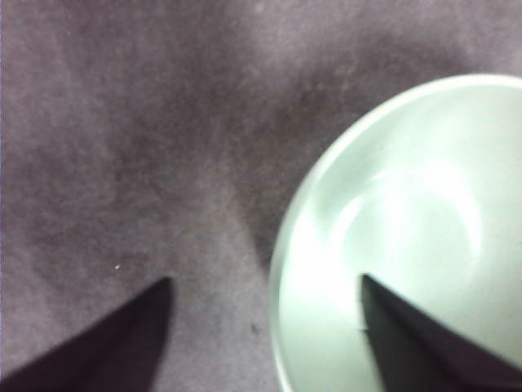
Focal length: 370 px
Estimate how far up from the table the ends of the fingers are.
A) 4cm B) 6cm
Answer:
A
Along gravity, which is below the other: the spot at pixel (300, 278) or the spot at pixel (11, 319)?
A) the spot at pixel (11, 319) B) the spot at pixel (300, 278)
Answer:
A
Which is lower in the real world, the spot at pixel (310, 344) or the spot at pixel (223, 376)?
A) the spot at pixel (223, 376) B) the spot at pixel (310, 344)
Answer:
A
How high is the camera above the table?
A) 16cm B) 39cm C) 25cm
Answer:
A
